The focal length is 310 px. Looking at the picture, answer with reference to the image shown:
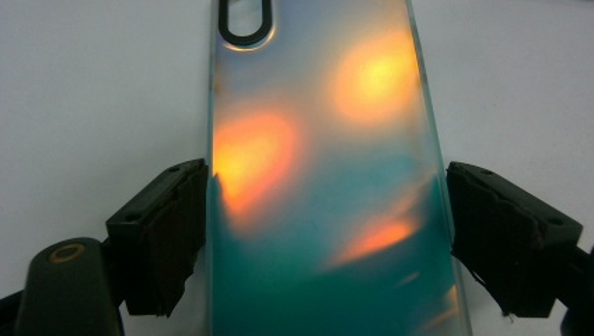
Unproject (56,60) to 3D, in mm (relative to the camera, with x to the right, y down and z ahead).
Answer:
(-95, -43, 120)

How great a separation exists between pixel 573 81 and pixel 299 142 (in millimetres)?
108

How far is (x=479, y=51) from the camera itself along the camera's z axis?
11.8cm

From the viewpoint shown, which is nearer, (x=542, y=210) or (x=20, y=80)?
(x=542, y=210)

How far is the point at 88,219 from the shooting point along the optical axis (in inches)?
4.07

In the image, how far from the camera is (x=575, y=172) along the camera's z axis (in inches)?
4.13

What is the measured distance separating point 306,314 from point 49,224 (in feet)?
0.300

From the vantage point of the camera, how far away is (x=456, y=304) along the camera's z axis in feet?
0.279

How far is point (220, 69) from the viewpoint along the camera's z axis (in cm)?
11.1

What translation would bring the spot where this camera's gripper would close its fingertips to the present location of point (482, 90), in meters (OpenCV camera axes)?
(0.060, -0.037, 0.000)

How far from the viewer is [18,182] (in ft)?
0.351

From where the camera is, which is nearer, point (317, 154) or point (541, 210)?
point (541, 210)

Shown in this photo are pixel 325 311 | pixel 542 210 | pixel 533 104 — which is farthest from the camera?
pixel 533 104

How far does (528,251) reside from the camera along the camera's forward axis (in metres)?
0.060

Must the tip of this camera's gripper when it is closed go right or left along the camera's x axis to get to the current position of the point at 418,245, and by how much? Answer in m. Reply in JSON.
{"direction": "right", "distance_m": 0.026}

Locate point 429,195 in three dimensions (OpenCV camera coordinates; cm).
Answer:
(3.9, 0.8, 9.1)

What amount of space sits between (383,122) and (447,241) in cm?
4.1

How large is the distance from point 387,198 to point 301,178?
0.027 m

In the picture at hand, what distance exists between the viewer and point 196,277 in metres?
0.090

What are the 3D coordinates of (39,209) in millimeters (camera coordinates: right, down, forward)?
(-89, 14, 104)

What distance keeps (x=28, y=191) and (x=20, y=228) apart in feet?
0.043

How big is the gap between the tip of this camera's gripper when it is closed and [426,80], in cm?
5.6

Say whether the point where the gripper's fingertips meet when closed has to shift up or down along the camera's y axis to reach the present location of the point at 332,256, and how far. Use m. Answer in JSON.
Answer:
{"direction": "down", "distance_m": 0.018}

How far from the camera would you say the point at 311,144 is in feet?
0.320

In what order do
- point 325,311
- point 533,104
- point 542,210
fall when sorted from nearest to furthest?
point 542,210
point 325,311
point 533,104

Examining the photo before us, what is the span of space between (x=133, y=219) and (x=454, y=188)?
0.079 m

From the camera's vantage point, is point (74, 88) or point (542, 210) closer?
point (542, 210)
